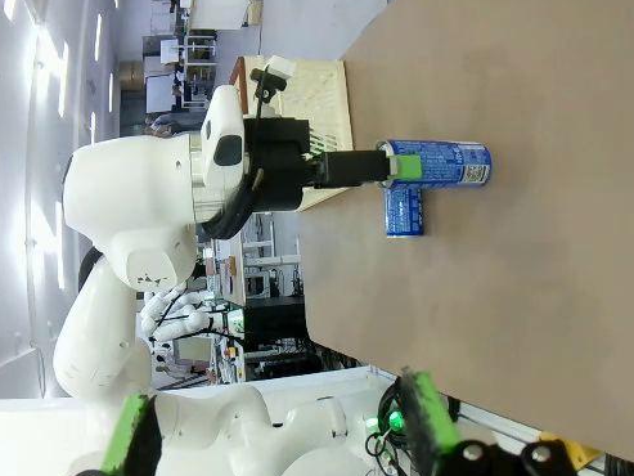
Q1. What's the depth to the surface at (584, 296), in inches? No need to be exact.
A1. 15 inches

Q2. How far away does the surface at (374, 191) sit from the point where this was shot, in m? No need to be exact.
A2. 0.79 meters

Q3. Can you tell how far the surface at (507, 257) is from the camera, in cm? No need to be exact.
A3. 49 centimeters

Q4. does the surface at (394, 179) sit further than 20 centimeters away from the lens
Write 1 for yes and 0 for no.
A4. 1

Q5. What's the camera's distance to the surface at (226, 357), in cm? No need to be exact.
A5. 309 centimeters

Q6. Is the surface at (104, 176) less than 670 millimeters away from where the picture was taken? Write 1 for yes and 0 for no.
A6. 1

